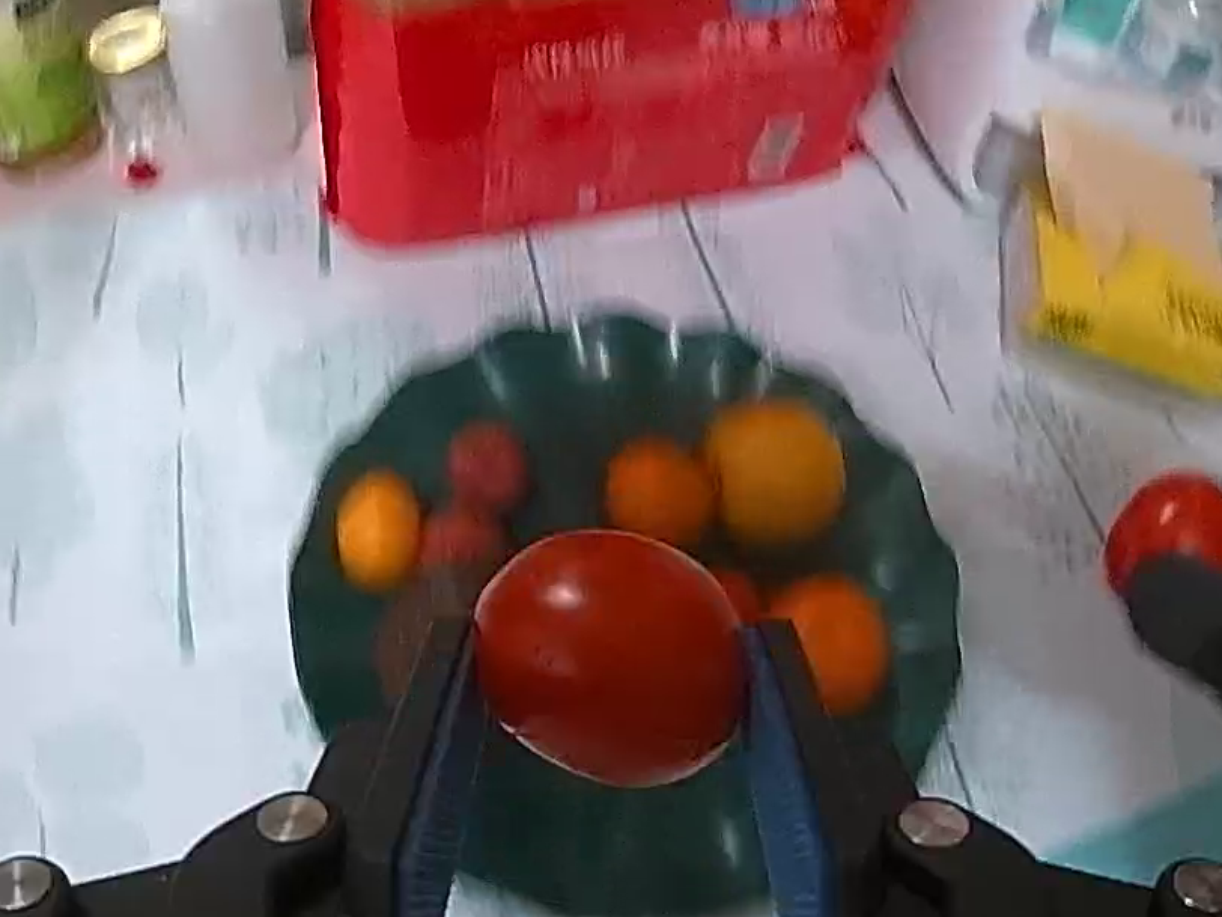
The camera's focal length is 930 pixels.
<question>Measuring distance in pixels from the image's bottom edge, which of the yellow citrus fruit seen at (x=772, y=456) or the yellow tissue pack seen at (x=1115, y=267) is farther?</question>
<answer>The yellow tissue pack</answer>
<question>Which arrow key, right or left, moves a cursor on this image from the yellow citrus fruit seen at (x=772, y=456) toward the yellow tissue pack?</question>
<answer>Right</answer>
<question>If a robot asked for the rightmost of the yellow tissue pack and the yellow citrus fruit seen at (x=772, y=456) picked the yellow tissue pack, did it make a mistake?</question>
<answer>No</answer>
